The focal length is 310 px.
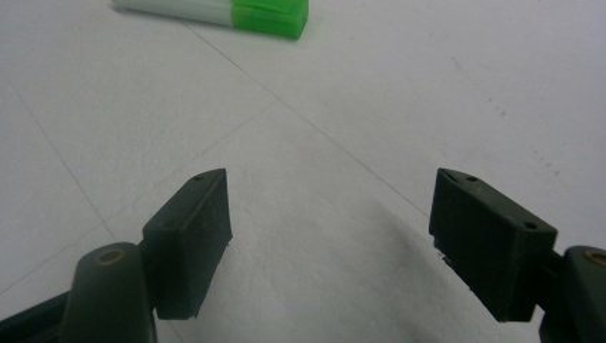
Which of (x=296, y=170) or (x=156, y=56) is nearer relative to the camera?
(x=296, y=170)

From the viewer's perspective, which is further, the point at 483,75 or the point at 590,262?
the point at 483,75

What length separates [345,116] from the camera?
15.0cm

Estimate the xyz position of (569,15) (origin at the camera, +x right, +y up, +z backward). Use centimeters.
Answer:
(16.5, 9.7, -19.1)

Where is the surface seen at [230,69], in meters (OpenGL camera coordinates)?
(-0.038, 0.054, -0.165)

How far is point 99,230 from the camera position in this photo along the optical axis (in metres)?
0.121

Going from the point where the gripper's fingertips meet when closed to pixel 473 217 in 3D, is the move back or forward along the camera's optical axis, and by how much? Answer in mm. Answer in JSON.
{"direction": "back", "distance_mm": 35}

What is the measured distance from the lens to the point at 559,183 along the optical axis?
0.132 m

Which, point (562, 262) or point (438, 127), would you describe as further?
point (438, 127)

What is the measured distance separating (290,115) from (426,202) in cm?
7.3

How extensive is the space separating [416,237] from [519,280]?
53mm

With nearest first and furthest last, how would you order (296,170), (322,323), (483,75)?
(322,323), (296,170), (483,75)

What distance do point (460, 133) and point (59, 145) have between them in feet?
0.609

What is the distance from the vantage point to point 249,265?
11.4cm

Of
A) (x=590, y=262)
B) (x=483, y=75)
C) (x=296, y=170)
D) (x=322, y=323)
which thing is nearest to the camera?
(x=590, y=262)

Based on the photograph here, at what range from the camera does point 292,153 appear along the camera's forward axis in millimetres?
139

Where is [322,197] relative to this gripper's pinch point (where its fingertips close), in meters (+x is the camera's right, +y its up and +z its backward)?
(-0.001, -0.004, -0.016)

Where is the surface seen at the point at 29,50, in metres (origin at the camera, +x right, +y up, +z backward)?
(-0.154, 0.068, -0.174)

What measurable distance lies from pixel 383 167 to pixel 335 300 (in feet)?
0.193

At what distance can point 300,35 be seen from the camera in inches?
7.05

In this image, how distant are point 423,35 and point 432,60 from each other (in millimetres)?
22

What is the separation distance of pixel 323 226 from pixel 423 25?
142mm

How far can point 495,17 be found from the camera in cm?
18.9

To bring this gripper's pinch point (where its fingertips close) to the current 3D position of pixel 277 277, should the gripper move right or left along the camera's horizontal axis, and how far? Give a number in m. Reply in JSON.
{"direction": "left", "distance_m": 0.018}

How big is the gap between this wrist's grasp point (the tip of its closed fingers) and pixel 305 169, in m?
0.025

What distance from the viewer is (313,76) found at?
16.3 centimetres

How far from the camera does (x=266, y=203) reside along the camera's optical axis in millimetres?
127
